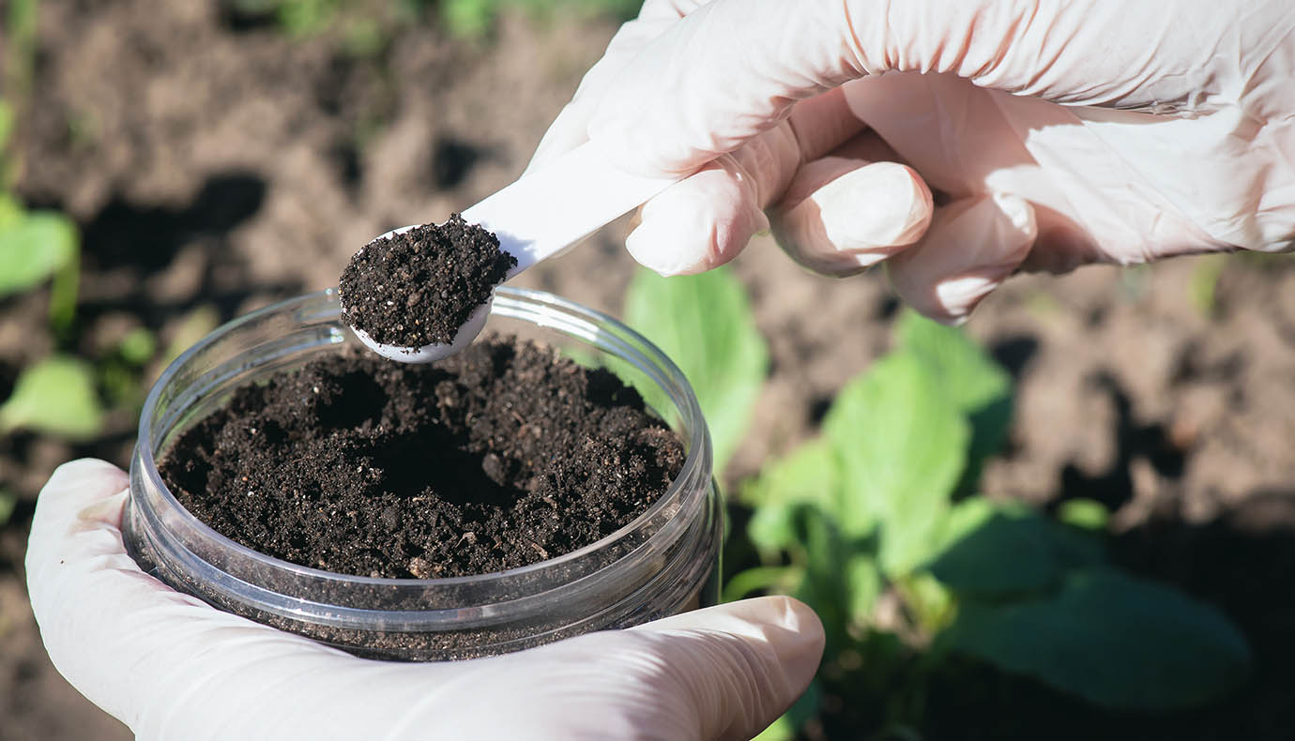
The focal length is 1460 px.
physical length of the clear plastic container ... 0.091 meters
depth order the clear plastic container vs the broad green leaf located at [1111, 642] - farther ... The broad green leaf
